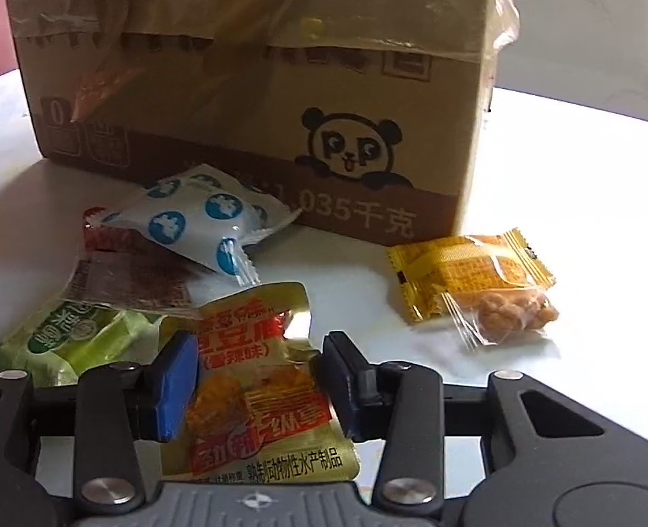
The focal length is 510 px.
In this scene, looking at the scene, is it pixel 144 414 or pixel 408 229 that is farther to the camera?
pixel 408 229

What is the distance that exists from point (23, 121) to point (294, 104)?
31.1cm

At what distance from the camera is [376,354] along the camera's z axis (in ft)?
0.631

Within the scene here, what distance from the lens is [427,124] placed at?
203mm

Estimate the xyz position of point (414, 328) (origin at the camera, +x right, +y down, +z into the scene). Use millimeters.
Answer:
(37, 26, 204)

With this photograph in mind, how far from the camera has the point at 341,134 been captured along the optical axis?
0.221 meters

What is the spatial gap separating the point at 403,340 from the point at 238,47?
14.1 cm

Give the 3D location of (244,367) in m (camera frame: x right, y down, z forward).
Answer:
(-0.022, 0.029, 0.138)

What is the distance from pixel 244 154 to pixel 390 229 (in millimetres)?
81

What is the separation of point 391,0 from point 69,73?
20.1 centimetres

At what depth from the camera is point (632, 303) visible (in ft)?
0.693

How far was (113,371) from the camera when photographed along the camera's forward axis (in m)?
0.090

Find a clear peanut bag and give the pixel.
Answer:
[474, 284]

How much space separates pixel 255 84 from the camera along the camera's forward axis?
0.727 ft

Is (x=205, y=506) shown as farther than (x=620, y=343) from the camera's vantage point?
No

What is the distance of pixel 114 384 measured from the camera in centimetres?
8.5

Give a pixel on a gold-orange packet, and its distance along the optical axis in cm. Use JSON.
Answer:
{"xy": [262, 384], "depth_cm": 13.4}

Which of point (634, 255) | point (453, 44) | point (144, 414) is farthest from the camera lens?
point (634, 255)

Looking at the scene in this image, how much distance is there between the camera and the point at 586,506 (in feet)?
0.178
